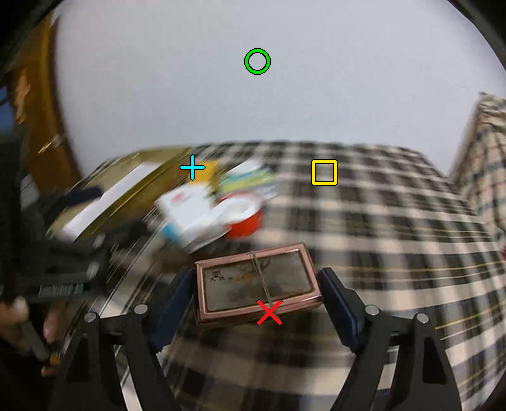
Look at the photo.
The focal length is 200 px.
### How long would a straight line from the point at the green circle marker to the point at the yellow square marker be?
30.9 cm

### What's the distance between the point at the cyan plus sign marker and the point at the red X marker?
32.7 cm

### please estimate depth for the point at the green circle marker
34.7 cm

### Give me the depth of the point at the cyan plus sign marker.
35.4 cm

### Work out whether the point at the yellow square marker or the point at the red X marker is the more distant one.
The point at the yellow square marker

